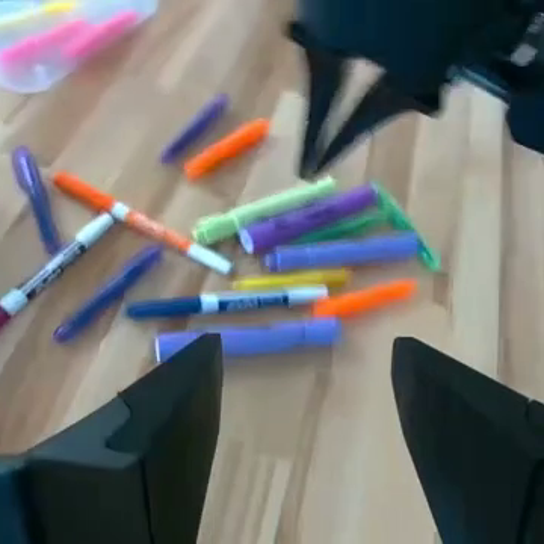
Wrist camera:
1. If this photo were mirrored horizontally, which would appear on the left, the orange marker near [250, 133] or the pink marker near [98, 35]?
the orange marker
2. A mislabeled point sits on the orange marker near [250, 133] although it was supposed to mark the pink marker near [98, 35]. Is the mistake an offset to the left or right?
right
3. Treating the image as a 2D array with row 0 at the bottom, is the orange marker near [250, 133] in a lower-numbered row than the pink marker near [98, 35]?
yes
